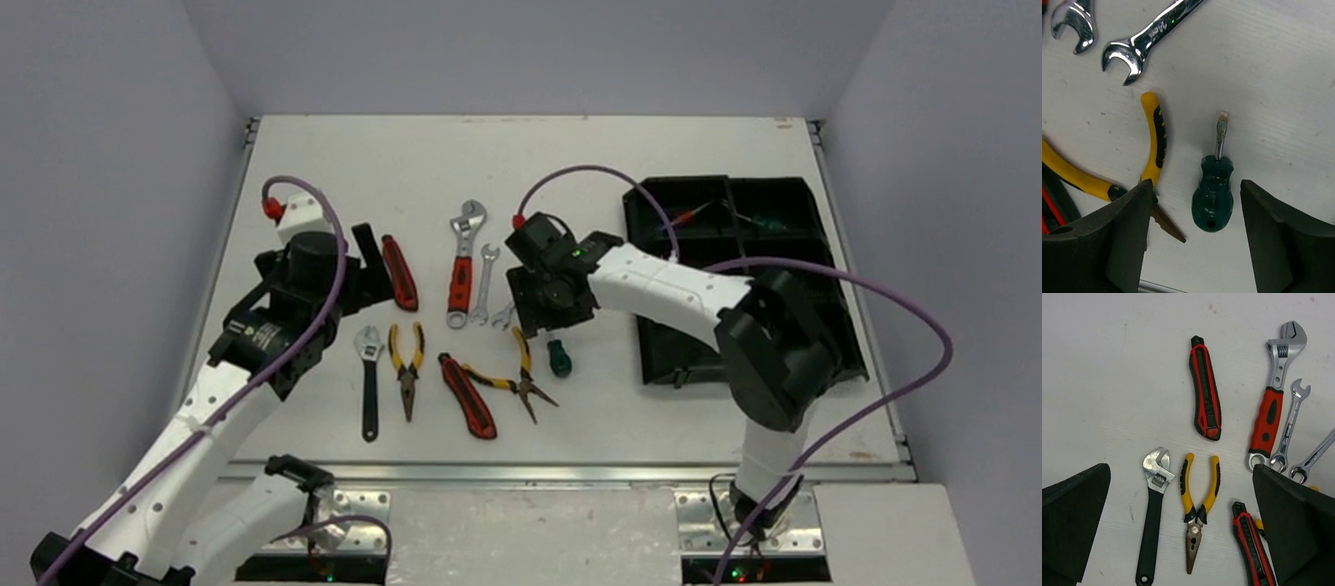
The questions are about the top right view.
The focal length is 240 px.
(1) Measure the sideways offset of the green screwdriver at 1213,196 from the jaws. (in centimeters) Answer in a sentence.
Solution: For the fingers to line up with the green screwdriver at 1213,196, the hand should shift 1.3 centimeters to the right.
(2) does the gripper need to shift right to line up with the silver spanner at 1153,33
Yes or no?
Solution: no
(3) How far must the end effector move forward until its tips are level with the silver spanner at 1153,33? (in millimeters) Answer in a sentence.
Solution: Only counting the approach direction, the silver spanner at 1153,33 is forward of the fingertip plane by 77 millimeters.
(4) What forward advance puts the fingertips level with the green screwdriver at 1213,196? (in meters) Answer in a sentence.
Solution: Depth-wise, along the approach, the green screwdriver at 1213,196 lies in front of the fingers by 0.011 meters.
